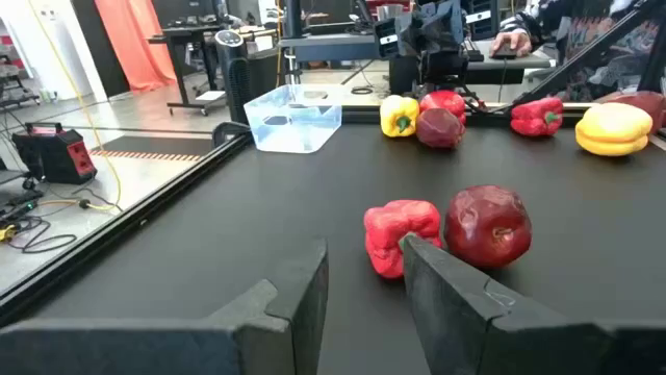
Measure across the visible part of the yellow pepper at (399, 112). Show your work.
Actual span ≈ 7.3 cm
Opposite edges: (399, 96), (399, 136)
Apparent span = 136 - 96 = 40 px
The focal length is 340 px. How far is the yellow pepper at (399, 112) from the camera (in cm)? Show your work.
Distance = focal length * actual span / apparent span = 340 * 7.3 / 40 = 62.0 cm
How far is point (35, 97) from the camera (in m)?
4.702
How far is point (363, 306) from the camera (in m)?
0.286
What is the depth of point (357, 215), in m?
0.411
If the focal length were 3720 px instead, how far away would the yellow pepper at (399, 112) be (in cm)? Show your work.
Distance = focal length * actual span / apparent span = 3720 * 7.3 / 40 = 678.9 cm
